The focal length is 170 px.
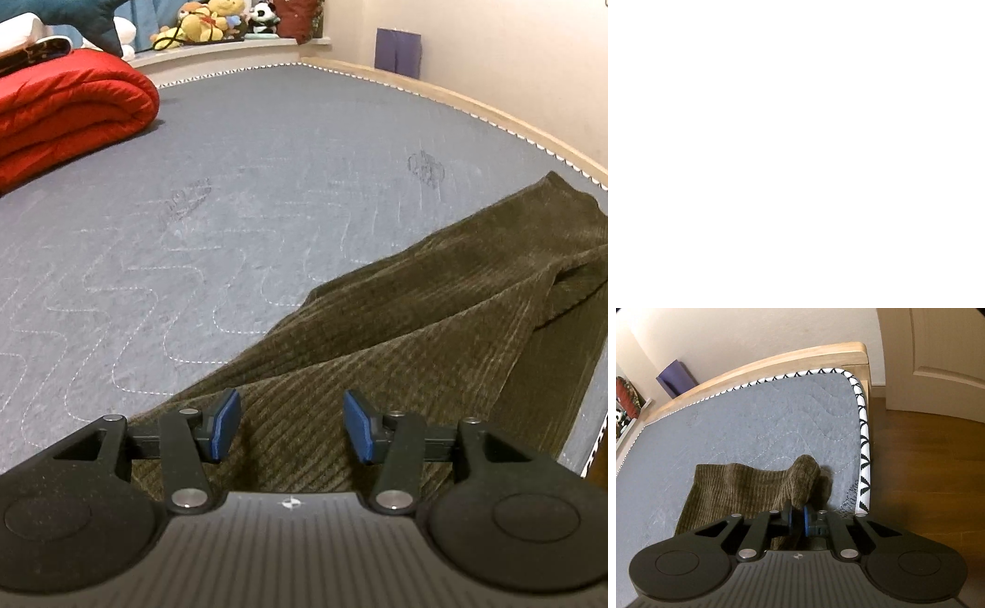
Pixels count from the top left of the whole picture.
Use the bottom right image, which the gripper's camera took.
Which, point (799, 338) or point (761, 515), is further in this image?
point (799, 338)

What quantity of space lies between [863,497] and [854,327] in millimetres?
751

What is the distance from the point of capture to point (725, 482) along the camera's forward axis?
0.683 feet

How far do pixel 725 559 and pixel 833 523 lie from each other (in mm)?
55

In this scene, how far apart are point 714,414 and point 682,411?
33.0cm

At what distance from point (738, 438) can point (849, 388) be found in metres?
0.241

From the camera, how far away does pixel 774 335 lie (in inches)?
25.77

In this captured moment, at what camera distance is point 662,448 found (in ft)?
1.643

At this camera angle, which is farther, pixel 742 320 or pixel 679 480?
pixel 742 320

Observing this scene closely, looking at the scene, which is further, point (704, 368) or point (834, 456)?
point (704, 368)

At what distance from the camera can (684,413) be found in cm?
58.7

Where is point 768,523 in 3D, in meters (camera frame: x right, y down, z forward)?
(-0.016, 0.031, 0.084)

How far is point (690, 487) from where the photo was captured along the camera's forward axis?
30.6 centimetres

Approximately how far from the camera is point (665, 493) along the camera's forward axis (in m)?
0.333

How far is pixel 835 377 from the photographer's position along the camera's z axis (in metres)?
0.340

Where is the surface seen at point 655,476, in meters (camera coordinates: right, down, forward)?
(-0.459, 0.044, 0.408)

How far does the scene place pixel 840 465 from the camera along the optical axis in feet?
0.717
